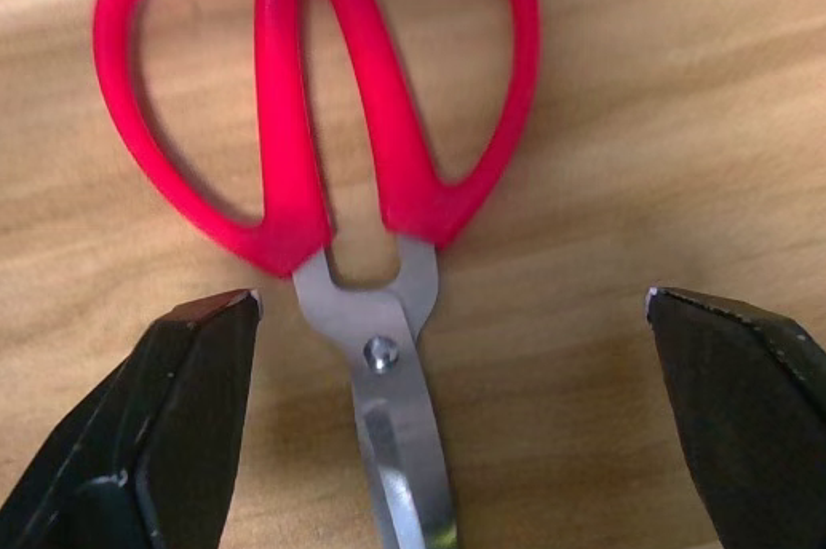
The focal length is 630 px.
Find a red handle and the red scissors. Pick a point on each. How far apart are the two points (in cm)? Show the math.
Red handle: pixel (425, 206), depth ≈ 11.9 cm
Red scissors: pixel (376, 326), depth ≈ 11.6 cm
Gap in the image plane ≈ 2.4 cm
Depth gap = 11.9 - 11.6 = 0.3 cm
Total distance = √(gap in the image plane² + depth gap²) = √(2.4² + 0.3²) = 2.4 cm
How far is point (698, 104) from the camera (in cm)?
12.5
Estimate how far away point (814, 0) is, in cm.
12.9
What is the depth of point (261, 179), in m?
0.125
